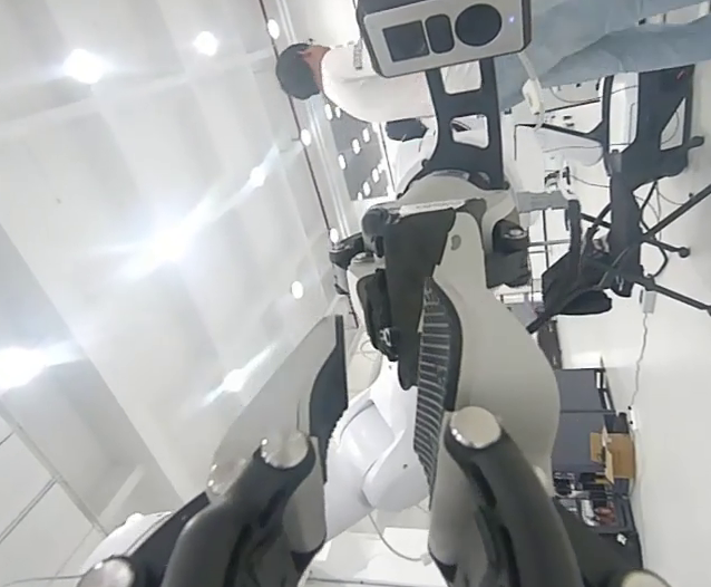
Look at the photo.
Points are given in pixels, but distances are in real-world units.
direct distance the point at (211, 32)–the point at (572, 332):
17.2 ft
the point at (139, 269)–the point at (705, 275) distance:
15.1 ft
sensor-to-point at (705, 275) distance:
8.0 ft
camera-to-point at (292, 194) distance:
22.1 ft
deeper object, the point at (293, 427) vs the point at (77, 133):
The point at (77, 133)
the point at (211, 32) depth value:
19.4 ft
